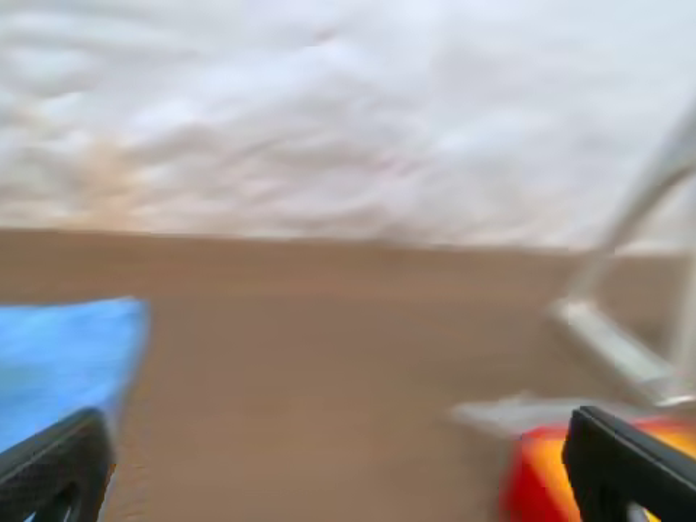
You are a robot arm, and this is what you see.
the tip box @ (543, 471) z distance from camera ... 26.7 cm
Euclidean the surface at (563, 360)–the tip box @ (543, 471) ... 22.8 cm
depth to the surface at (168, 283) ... 48.8 cm
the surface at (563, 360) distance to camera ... 46.9 cm
